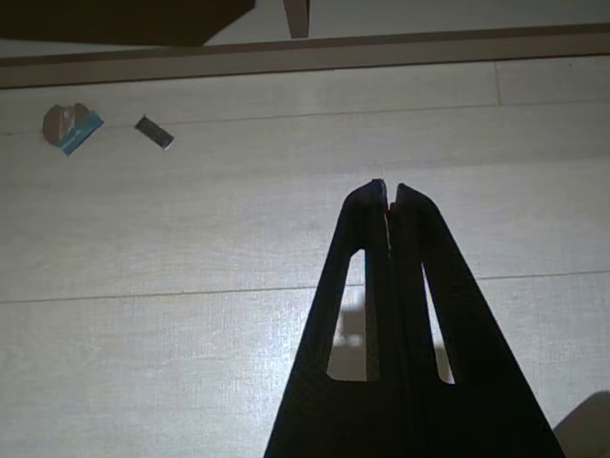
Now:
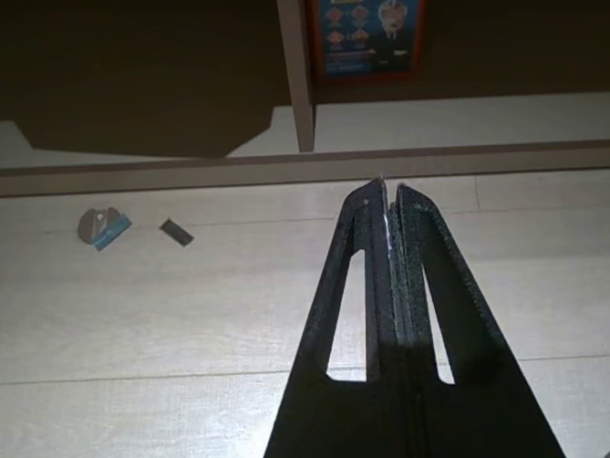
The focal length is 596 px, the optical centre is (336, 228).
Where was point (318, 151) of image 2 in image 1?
[314, 37]
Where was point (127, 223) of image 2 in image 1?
[97, 121]
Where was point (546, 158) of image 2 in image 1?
[583, 42]
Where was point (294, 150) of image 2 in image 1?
[285, 35]
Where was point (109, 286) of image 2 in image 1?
[84, 195]
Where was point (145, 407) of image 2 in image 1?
[132, 327]
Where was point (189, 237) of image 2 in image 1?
[168, 138]
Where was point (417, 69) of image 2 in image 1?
out of view
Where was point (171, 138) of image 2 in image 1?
[139, 21]
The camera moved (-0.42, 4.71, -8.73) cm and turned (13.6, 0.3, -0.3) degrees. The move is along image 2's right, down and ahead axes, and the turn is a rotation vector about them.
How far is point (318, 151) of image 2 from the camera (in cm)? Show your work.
Same point in image 1: (314, 37)
Lens distortion: small
With the camera's turn undone = (314, 37) rotated by (-13.6, -0.3, 0.3) degrees = (313, 184)
Parallax in y = 184 - 151 = 33 px
Pixels from centre = 184 - 228 = -44 px
Depth = (focal length * move down - pixels from centre * move ahead) / parallax = (596 * 4.71 - (-44) * (-8.73)) / 33 = (2807.16 - 384.12) / 33 = 2423.04 / 33 = 73.4 cm
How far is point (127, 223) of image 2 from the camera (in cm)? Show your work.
Same point in image 1: (97, 121)
Lens distortion: small
With the camera's turn undone = (97, 121) rotated by (-13.6, -0.3, 0.3) degrees = (97, 262)
Parallax in y = 262 - 223 = 39 px
Pixels from centre = 262 - 228 = 34 px
Depth = (focal length * move down - pixels from centre * move ahead) / parallax = (596 * 4.71 - 34 * (-8.73)) / 39 = (2807.16 - (-296.82)) / 39 = 3103.98 / 39 = 79.6 cm
